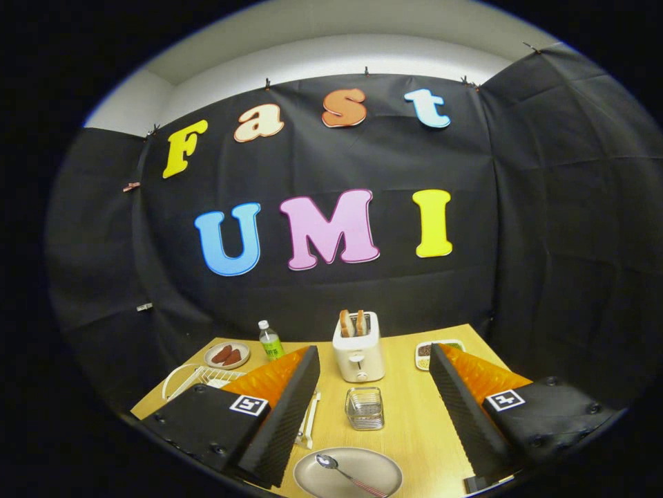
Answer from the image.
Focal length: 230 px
[request] How much distance separates the camera from the surface at x=491, y=360? A rough figure will do.
[reply] 45 centimeters.
[request] Please tell me whether the surface at x=371, y=391 or the surface at x=234, y=110 is farther from the camera.
[reply] The surface at x=234, y=110.
[request] How far off is the surface at x=440, y=110 from the surface at x=234, y=110? A rough figure will do.
[reply] 101 centimeters.
[request] Where along the depth axis is the surface at x=440, y=110, counting from the camera? A rough figure will do.
[reply] 80 centimeters.
[request] What's the depth to the surface at x=303, y=308? A rough figure will do.
[reply] 87 centimeters.
